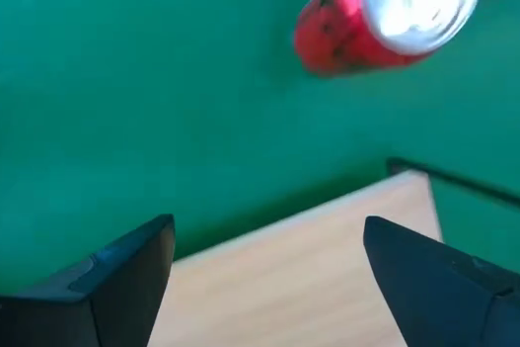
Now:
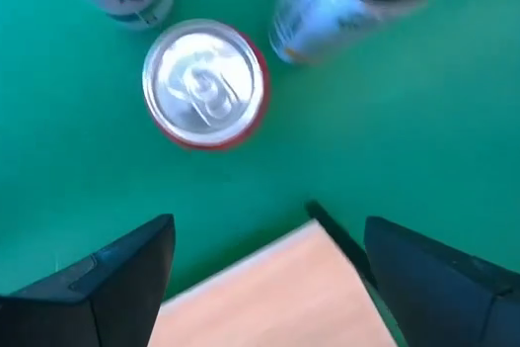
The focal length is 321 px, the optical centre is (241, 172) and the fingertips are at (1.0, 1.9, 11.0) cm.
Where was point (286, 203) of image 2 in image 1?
[367, 157]
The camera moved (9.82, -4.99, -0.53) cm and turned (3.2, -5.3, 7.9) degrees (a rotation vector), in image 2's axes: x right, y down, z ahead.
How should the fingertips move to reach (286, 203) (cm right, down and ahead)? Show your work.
Same point in image 1: (367, 157)
Lens distortion: small
Corrected for the turn = (367, 157) rotated by (-3.2, 5.3, -7.9) degrees = (400, 155)
Shift in x = 400 − 286 = 114 px
Pixels from centre = 400 − 241 = 159 px
Depth = (focal length × move right − pixels from centre × move ahead) / shift = (321 × 9.82 − 159 × (-0.53)) / 114 = (3152.22 − (-84.27)) / 114 = 3236.49 / 114 = 28.4 cm
Right of the camera = (x − centre x) × depth / focal length = (286 − 241) × 28.4 / 321 = 4.0 cm
Down from the camera = (y − centre y) × depth / focal length = (203 − 172) × 28.4 / 321 = 2.7 cm
Offset = (right, down, depth) − fingertips = (4.0, 2.7, 28.4) − (1.0, 1.9, 11.0) = (3.0, 0.8, 17.4) cm
Would closing now pinch that exact spot? no
